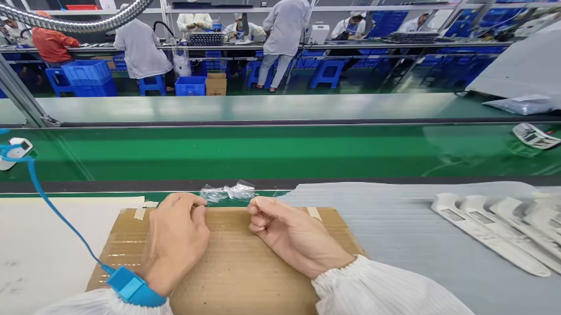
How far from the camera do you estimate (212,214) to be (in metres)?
0.301

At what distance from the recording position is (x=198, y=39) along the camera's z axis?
2986 millimetres

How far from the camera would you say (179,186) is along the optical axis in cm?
33.5

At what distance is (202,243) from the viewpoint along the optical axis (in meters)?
0.210

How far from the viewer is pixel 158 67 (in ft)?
8.585

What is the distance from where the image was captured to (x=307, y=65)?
15.749 ft

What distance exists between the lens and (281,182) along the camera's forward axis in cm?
42.7

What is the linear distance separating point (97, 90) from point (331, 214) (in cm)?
373.1

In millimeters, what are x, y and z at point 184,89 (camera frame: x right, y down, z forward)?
(-1280, -1266, 2612)

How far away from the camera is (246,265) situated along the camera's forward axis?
0.247 metres

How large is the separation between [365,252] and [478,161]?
1.330m

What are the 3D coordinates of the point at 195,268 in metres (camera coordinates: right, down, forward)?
(-0.101, 0.187, 0.221)

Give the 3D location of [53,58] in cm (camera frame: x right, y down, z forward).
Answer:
(-336.9, -210.6, 227.8)

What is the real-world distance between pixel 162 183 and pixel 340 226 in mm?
317

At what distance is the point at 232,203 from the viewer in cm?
34.6
